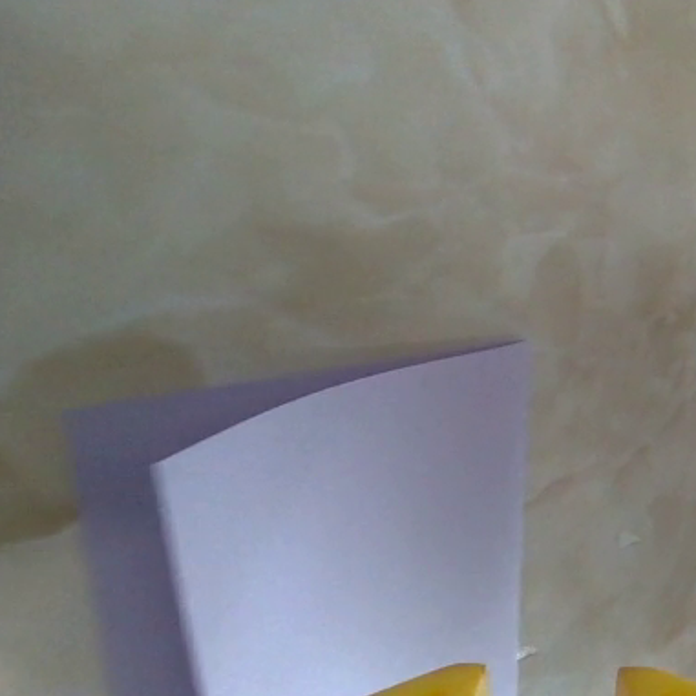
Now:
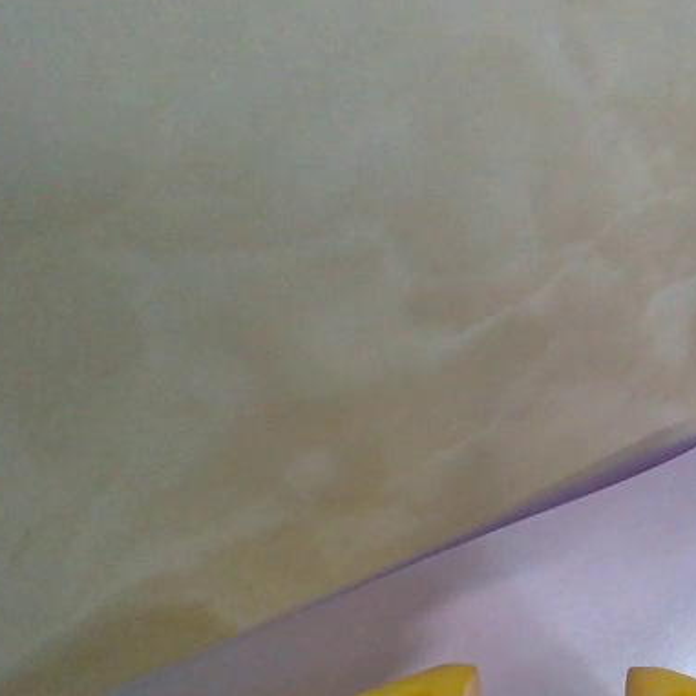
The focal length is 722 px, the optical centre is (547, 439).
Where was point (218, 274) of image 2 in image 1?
[242, 124]
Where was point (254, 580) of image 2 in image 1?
[224, 344]
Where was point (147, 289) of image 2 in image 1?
[200, 118]
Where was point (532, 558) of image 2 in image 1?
[411, 408]
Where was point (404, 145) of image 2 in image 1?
[362, 82]
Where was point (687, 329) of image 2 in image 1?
[532, 272]
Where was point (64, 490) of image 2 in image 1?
[123, 230]
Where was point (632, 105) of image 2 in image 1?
[504, 104]
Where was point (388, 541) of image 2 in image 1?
[315, 352]
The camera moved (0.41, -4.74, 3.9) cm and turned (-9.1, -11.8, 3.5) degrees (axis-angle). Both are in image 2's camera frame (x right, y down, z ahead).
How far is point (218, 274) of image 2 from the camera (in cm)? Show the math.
Same point in image 1: (242, 124)
Lens distortion: small
With the camera's turn undone = (242, 124) rotated by (9.1, 11.8, -3.5) degrees = (366, 19)
Parallax in y = 19 − 274 = -255 px
Pixels from centre = 19 − 439 = -420 px
Depth = (focal length × move down − pixels from centre × move ahead) ÷ parallax = (722 × (-4.74) − (-420) × 3.9) ÷ (-255) = (-3422.28 − (-1638)) ÷ (-255) = -1784.28 ÷ (-255) = 7.0 cm
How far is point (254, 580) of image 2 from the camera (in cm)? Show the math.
Same point in image 1: (224, 344)
Lens distortion: small
With the camera's turn undone = (224, 344) rotated by (9.1, 11.8, -3.5) degrees = (374, 249)
Parallax in y = 249 − 580 = -331 px
Pixels from centre = 249 − 439 = -190 px
Depth = (focal length × move down − pixels from centre × move ahead) ÷ parallax = (722 × (-4.74) − (-190) × 3.9) ÷ (-331) = (-3422.28 − (-741)) ÷ (-331) = -2681.28 ÷ (-331) = 8.1 cm
